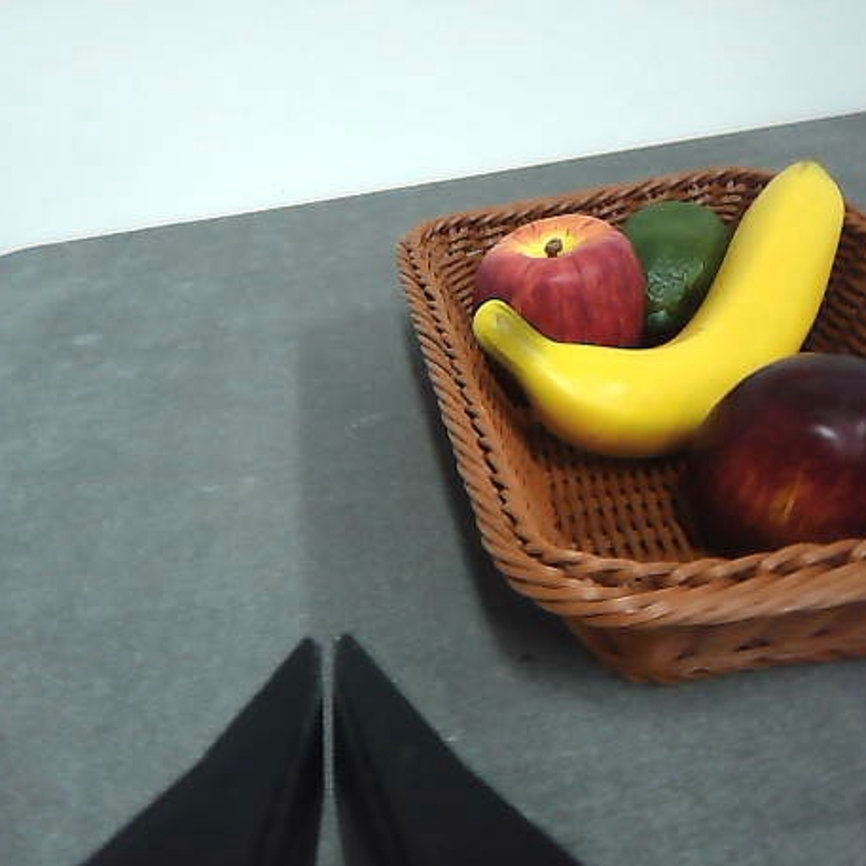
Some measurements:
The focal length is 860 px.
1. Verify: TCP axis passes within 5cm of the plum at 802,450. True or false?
False.
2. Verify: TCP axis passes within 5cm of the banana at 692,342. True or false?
False.
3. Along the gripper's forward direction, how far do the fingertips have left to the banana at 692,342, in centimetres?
~20.5cm.
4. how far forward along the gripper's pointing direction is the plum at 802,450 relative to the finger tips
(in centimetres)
~12.3cm.
